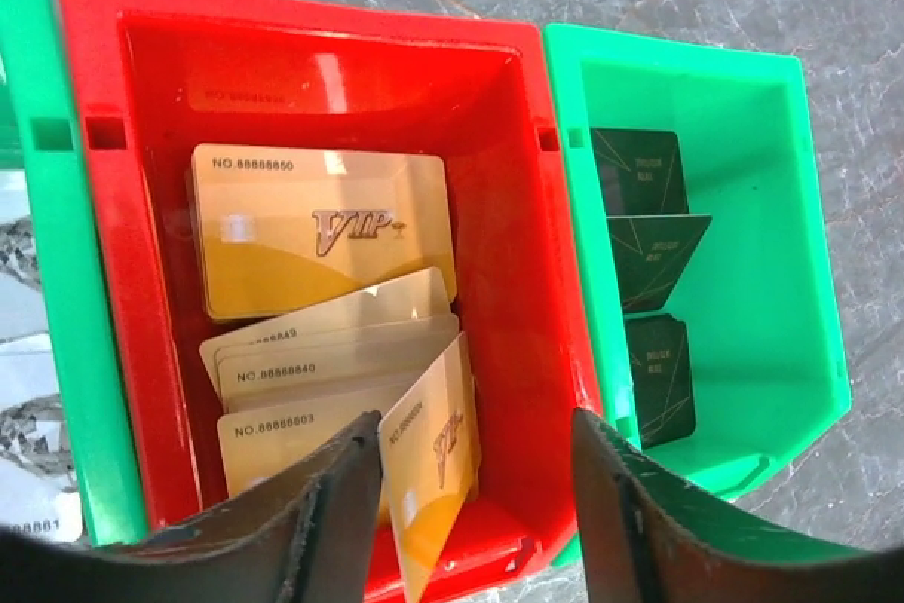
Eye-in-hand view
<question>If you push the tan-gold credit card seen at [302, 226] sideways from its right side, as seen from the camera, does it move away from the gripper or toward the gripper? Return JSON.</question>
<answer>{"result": "away from the gripper"}</answer>
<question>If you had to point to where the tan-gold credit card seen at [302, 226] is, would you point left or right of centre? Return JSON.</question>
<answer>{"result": "left"}</answer>
